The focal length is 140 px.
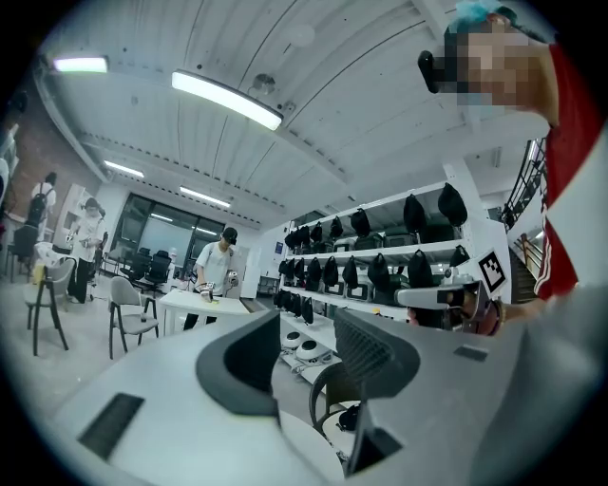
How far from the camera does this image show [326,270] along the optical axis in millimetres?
1281

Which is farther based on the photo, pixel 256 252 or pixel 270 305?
pixel 256 252

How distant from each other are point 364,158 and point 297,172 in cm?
112.1

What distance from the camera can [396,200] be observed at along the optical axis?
101.2cm

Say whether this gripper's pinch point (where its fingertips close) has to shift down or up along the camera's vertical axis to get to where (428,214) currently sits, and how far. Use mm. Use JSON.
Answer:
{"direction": "up", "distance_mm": 306}

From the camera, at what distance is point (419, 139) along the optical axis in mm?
1289

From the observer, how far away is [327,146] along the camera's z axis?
1761 mm

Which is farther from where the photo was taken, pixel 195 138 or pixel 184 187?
pixel 184 187

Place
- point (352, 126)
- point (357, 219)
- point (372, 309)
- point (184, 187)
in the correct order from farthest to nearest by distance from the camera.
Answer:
point (184, 187), point (352, 126), point (357, 219), point (372, 309)

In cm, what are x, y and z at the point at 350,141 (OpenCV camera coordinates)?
(56.5, -130.9, 162.8)

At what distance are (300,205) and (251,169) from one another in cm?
137.5

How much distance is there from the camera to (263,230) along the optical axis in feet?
16.374

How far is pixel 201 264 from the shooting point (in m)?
1.458

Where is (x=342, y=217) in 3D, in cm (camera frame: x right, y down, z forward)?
(37.0, -24.3, 146.6)

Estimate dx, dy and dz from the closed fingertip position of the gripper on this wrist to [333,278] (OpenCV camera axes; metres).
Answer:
(0.230, 0.282, 1.127)

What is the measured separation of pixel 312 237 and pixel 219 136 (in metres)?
2.028

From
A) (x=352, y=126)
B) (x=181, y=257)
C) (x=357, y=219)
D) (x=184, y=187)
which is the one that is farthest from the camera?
(x=181, y=257)

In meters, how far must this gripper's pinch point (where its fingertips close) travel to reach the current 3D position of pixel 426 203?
1.334

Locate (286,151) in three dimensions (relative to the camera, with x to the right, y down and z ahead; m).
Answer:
(-0.309, -1.342, 1.927)

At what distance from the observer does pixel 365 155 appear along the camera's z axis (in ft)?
5.857

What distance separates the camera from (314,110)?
127.8 centimetres

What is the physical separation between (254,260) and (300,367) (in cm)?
380.8

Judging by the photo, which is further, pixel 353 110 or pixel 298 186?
pixel 298 186

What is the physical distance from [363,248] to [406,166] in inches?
56.55

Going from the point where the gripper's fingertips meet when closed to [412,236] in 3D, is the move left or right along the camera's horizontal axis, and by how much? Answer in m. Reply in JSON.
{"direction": "right", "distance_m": 0.835}

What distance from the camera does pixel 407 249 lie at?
33.60 inches

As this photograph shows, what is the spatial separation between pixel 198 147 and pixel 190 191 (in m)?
1.129
